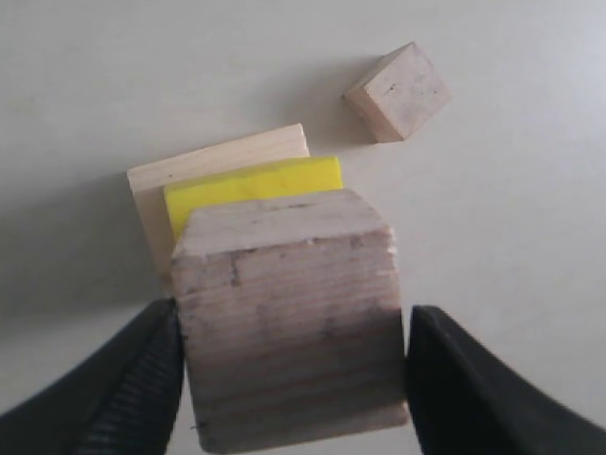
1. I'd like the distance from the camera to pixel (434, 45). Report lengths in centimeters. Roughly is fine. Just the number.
33
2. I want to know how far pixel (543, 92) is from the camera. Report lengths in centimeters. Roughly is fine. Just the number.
35
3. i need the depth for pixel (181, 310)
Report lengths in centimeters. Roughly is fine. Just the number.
11
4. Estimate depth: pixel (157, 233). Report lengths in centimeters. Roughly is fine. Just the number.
22
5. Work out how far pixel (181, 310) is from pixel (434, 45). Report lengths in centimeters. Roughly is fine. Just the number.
28
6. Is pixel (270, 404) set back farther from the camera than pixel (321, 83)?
No
